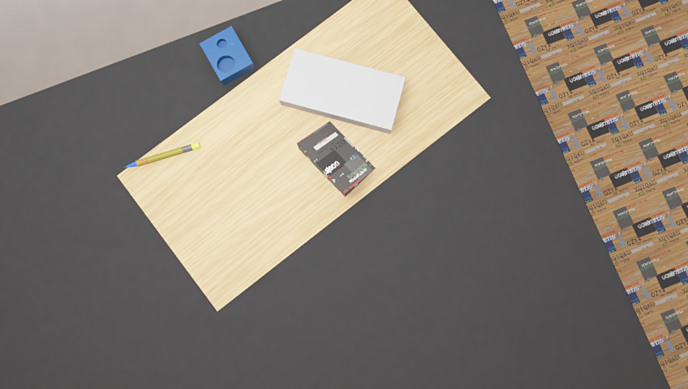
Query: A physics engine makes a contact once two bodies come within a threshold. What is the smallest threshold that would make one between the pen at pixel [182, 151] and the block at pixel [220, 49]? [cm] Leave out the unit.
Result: 9.7
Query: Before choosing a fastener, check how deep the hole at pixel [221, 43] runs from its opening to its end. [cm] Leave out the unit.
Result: 0.9
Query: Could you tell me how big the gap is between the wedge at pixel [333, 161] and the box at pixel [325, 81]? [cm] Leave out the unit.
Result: 0.4
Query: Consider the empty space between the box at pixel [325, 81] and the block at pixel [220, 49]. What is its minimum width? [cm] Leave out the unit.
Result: 5.5
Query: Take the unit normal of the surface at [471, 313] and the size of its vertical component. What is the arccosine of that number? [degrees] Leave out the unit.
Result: 0
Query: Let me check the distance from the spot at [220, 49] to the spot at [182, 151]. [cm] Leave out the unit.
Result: 16.6
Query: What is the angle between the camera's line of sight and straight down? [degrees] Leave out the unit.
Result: 8
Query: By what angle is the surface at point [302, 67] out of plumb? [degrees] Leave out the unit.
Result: 90
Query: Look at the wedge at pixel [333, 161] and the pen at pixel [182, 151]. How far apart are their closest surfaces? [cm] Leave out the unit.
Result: 15.0
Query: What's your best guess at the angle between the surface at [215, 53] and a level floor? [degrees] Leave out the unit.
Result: 1
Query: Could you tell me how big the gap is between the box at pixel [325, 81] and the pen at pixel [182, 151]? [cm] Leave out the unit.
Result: 13.8
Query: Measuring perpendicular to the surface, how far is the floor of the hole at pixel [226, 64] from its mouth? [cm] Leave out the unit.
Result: 1.2
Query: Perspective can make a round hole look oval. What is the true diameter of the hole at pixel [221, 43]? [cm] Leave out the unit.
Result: 1.6
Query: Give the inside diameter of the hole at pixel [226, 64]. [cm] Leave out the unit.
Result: 2.8
